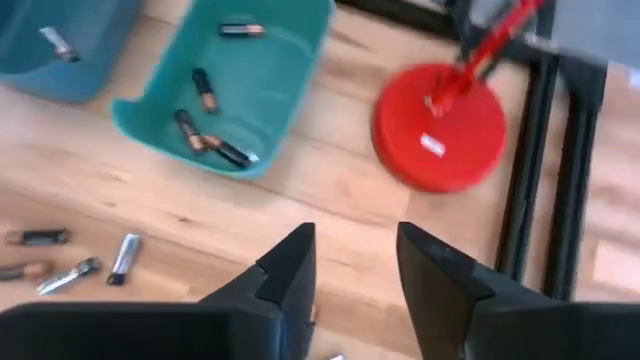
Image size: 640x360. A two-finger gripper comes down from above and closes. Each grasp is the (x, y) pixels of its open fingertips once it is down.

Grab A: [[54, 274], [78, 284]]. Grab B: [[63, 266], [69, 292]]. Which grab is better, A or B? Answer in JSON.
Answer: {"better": "B", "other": "slips"}

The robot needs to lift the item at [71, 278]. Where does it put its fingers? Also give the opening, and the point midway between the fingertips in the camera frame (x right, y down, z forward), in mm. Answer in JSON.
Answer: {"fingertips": [[68, 257], [84, 290]], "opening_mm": 36, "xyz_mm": [-237, 87, 310]}

